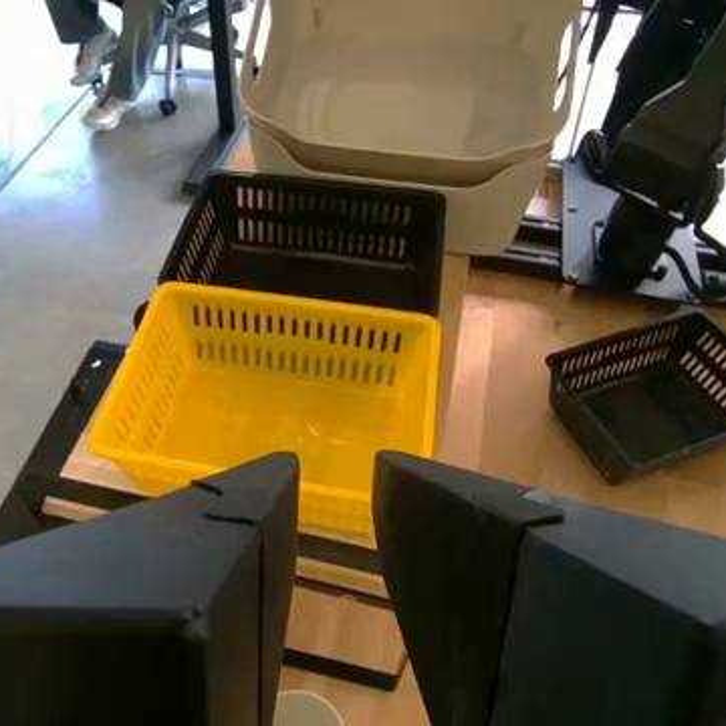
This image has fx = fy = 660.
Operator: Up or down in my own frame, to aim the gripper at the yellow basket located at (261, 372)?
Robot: down
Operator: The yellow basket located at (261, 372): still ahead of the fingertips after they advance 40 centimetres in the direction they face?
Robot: no
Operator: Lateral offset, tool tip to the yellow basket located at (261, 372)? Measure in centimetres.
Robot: left 2 centimetres
